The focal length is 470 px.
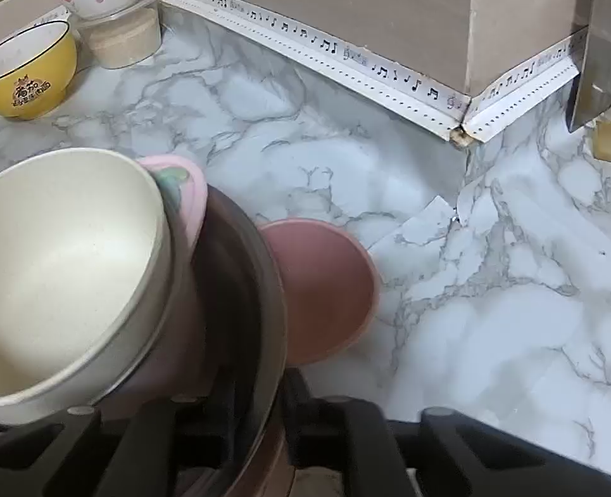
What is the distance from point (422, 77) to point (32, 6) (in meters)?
0.484

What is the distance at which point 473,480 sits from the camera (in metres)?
0.064

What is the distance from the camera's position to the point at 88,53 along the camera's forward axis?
499 millimetres

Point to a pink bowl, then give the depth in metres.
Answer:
(318, 292), 0.216 metres

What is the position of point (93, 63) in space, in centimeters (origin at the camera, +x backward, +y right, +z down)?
(-51.1, -25.7, -23.4)

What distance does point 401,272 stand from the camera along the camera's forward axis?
0.913ft

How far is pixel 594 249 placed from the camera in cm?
27.4

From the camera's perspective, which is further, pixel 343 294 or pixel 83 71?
pixel 83 71

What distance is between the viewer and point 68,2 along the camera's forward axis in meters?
0.410

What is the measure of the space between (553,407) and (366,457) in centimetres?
19.3

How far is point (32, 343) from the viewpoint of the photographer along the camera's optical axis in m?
0.164

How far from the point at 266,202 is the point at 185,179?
0.154 meters

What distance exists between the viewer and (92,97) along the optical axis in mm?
456

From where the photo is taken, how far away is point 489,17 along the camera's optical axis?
227mm

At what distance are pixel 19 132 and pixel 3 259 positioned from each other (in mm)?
356

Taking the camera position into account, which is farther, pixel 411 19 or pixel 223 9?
pixel 223 9

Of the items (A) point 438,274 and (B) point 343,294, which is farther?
(A) point 438,274

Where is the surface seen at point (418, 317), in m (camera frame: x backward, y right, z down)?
(-0.259, 0.064, 0.038)
